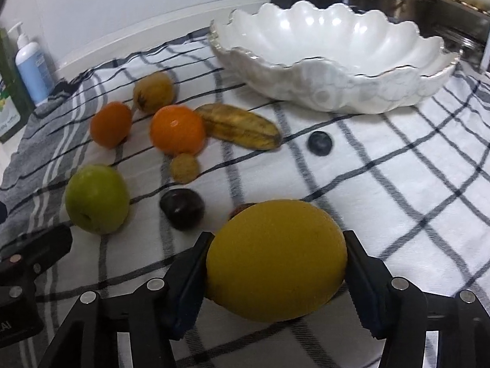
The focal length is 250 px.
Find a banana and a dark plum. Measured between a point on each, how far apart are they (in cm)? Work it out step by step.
Banana: pixel (241, 131), depth: about 18.3 cm
Dark plum: pixel (181, 213), depth: about 13.9 cm
Offset in the image plane: about 6.3 cm
Depth offset = 18.3 - 13.9 = 4.4 cm
Distance = sqrt(offset in the image plane^2 + depth offset^2) = sqrt(6.3^2 + 4.4^2) = 7.7 cm
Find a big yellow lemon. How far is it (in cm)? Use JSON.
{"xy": [278, 263], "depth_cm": 8.0}
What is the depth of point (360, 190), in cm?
16.8
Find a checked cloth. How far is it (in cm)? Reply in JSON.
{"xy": [413, 195], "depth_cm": 16.2}
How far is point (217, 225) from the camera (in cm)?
15.1
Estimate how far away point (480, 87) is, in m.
0.28
